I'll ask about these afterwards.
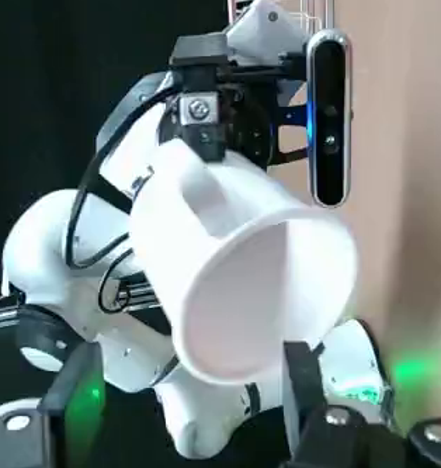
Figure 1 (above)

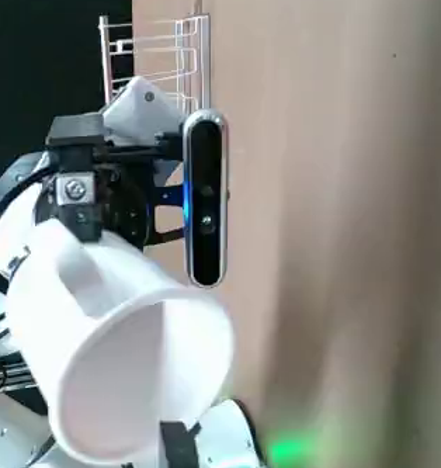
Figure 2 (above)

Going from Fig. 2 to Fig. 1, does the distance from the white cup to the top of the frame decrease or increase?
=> decrease
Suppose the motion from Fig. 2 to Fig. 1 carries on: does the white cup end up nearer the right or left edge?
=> right
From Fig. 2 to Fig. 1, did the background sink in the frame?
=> no
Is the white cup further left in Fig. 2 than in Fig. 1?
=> yes
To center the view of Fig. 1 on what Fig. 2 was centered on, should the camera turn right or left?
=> right
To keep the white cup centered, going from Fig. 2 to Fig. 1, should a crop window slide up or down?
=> up
